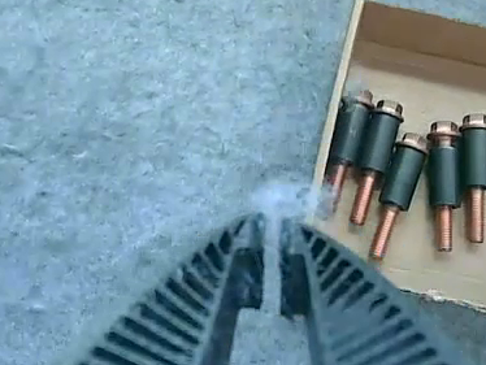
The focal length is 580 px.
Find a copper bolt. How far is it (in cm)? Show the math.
Position in the image: (390, 212)
Edge pixels: (374, 259), (392, 205)
Apparent size = √((392 - 374)² + (259 - 205)²) = 57 px
Actual size ≈ 3.2 cm
Distance = focal length × actual size / apparent size = 580 × 3.2 / 57 = 32.6 cm
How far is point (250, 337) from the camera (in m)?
0.32
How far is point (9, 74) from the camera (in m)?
0.36
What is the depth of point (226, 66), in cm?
36.8
